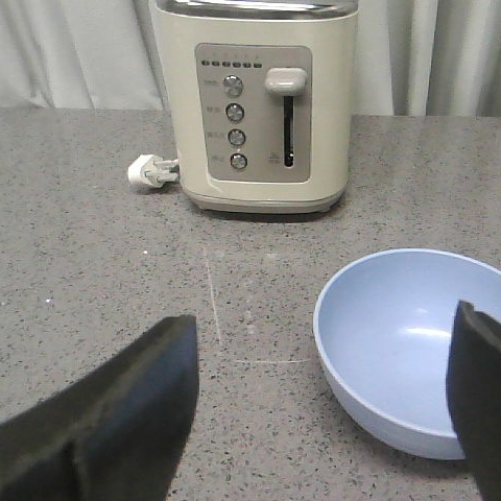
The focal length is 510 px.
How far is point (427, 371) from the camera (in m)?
0.319
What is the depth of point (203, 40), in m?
0.358
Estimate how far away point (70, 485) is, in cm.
6.5
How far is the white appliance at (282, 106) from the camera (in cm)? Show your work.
True size ≈ 14.0 cm
Edges: (170, 106), (351, 106)
Apparent size = 351 − 170 = 181 px
Distance = focal length × true size / apparent size = 510 × 14.0 / 181 = 39.4 cm
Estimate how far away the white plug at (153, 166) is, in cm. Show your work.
True size ≈ 3.0 cm
Edges: (153, 154), (153, 187)
Apparent size = 187 − 154 = 33 px
Distance = focal length × true size / apparent size = 510 × 3.0 / 33 = 46.4 cm
